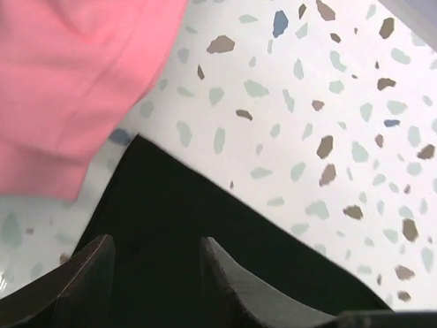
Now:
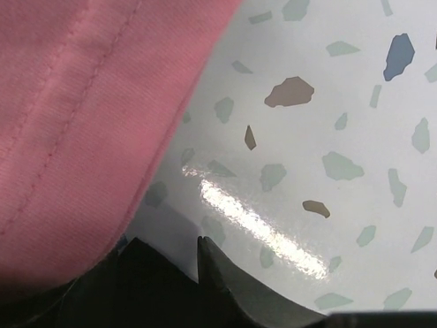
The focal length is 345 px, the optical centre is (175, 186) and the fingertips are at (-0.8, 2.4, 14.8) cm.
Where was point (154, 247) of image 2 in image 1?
[150, 141]
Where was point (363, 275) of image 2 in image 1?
[276, 154]
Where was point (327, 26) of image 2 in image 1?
[238, 6]
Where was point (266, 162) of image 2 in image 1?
[211, 86]
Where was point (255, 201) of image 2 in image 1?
[207, 111]
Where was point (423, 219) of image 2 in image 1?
[306, 119]
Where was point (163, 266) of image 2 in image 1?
[156, 153]
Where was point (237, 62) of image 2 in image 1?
[188, 27]
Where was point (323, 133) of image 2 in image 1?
[243, 68]
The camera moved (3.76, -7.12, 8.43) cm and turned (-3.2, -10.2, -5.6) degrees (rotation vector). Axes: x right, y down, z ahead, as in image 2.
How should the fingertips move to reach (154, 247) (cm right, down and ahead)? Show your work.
Same point in image 1: (150, 141)
Lens distortion: small
Without the rotation = (150, 141) rotated by (3.2, 10.2, 5.6) degrees = (217, 122)
Parallax in y = 122 - 247 = -125 px
Pixels from centre = 122 - 186 = -64 px
Depth = (focal length * move down - pixels from centre * move ahead) / parallax = (345 * (-7.12) - (-64) * 8.43) / (-125) = (-2456.4 - (-539.52)) / (-125) = -1916.88 / (-125) = 15.3 cm
Right of the camera = (x - centre x) * depth / focal length = (154 - 175) * 15.3 / 345 = -0.9 cm
Down from the camera = (y - centre y) * depth / focal length = (247 - 186) * 15.3 / 345 = 2.7 cm
Offset = (right, down, depth) - fingertips = (-0.9, 2.7, 15.3) - (-0.8, 2.4, 14.8) = (-0.1, 0.3, 0.5) cm
If I closed now, would that point be between the fingertips? yes
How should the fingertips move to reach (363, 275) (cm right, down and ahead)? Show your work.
Same point in image 1: (276, 154)
Lens distortion: small
Without the rotation = (276, 154) rotated by (3.2, 10.2, 5.6) degrees = (352, 145)
Parallax in y = 145 - 275 = -130 px
Pixels from centre = 145 - 186 = -41 px
Depth = (focal length * move down - pixels from centre * move ahead) / parallax = (345 * (-7.12) - (-41) * 8.43) / (-130) = (-2456.4 - (-345.63)) / (-130) = -2110.77 / (-130) = 16.2 cm
Right of the camera = (x - centre x) * depth / focal length = (363 - 175) * 16.2 / 345 = 8.8 cm
Down from the camera = (y - centre y) * depth / focal length = (275 - 186) * 16.2 / 345 = 4.2 cm
Offset = (right, down, depth) - fingertips = (8.8, 4.2, 16.2) - (-0.8, 2.4, 14.8) = (9.6, 1.8, 1.4) cm
If I closed now, would that point be between the fingertips? no
